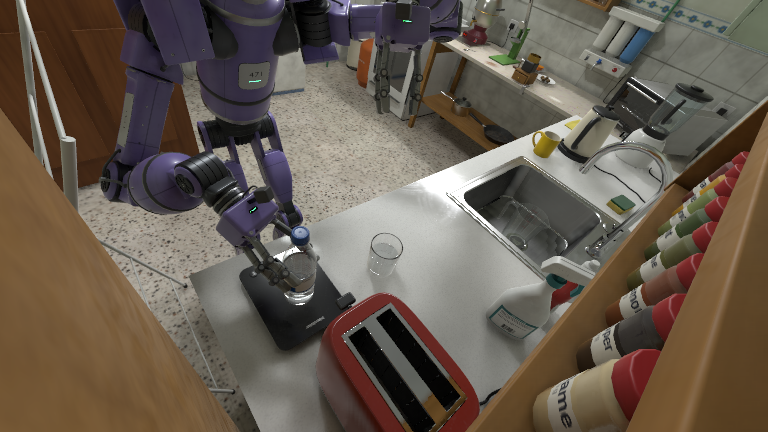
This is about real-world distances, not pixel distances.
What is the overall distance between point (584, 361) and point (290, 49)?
0.963m

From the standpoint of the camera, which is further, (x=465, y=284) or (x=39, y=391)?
(x=465, y=284)

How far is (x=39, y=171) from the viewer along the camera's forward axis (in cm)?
12.3

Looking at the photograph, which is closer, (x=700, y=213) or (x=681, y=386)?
(x=681, y=386)

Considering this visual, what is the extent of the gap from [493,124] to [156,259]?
2.801m

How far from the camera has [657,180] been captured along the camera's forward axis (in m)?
1.485

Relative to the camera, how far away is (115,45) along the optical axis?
1.543 m

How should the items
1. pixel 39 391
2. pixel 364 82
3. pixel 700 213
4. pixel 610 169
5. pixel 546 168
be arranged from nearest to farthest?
1. pixel 39 391
2. pixel 700 213
3. pixel 546 168
4. pixel 610 169
5. pixel 364 82

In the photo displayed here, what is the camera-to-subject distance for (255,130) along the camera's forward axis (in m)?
1.179

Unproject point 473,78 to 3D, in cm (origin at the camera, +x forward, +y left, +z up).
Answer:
(301.7, -87.7, 134.7)

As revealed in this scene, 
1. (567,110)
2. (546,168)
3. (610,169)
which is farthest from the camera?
(567,110)

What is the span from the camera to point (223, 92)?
92.2 centimetres

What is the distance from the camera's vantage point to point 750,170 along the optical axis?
0.634ft

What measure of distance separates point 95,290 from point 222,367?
5.027 feet

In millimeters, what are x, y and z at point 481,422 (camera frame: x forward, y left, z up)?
(203, -64, -136)

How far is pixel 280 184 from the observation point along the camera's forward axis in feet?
4.279

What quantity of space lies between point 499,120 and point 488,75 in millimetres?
427

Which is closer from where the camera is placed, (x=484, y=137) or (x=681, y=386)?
(x=681, y=386)

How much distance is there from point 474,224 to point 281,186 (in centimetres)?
80.8

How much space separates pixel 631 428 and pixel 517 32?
123.48 inches

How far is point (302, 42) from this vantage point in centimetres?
90.5

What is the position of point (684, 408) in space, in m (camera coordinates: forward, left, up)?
(0.069, -0.067, -0.043)

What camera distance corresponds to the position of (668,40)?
1.928m
